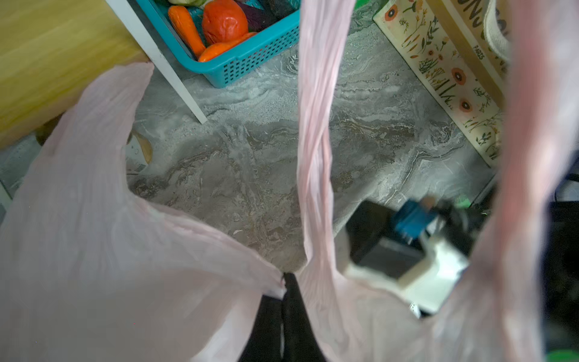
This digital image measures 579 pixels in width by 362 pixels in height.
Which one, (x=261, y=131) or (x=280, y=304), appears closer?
(x=280, y=304)

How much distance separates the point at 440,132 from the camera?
391 millimetres

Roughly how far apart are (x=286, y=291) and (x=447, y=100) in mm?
486

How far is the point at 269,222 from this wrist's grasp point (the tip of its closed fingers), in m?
0.234

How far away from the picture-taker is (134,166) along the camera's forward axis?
0.942ft

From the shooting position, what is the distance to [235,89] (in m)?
0.363

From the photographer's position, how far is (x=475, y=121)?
37.7 centimetres

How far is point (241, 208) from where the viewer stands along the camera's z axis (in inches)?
12.76

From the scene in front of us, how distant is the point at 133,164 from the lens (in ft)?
0.928

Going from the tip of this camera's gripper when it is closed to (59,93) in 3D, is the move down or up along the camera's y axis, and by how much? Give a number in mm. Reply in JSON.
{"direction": "up", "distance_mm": 110}

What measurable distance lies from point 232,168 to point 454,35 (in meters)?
0.418

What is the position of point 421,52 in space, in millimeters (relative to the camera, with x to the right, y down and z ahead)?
(270, -215, 397)

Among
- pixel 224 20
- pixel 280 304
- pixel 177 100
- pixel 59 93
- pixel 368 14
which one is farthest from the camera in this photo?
pixel 368 14

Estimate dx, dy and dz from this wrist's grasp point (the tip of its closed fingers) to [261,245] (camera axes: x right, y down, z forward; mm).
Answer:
(-35, 60, 223)

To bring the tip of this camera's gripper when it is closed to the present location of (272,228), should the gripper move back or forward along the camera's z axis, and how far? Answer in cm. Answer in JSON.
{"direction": "forward", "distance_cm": 22.9}

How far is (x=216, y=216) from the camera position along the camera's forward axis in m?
0.317

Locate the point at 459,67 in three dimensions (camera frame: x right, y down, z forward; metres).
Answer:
(0.300, -0.163, 0.346)

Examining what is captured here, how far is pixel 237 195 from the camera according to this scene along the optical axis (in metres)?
0.328

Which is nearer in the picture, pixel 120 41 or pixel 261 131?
pixel 120 41

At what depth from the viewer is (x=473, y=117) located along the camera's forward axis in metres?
0.375

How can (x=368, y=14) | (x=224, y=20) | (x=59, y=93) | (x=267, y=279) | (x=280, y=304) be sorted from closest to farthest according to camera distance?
1. (x=280, y=304)
2. (x=267, y=279)
3. (x=59, y=93)
4. (x=224, y=20)
5. (x=368, y=14)

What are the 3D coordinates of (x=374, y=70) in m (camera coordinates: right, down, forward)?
(0.179, -0.185, 0.403)

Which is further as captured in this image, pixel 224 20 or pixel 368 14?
pixel 368 14

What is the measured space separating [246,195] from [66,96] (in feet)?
0.731

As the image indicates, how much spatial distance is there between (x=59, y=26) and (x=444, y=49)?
1.702 ft

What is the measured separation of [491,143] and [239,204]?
18.75 inches

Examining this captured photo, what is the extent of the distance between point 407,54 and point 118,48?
478 millimetres
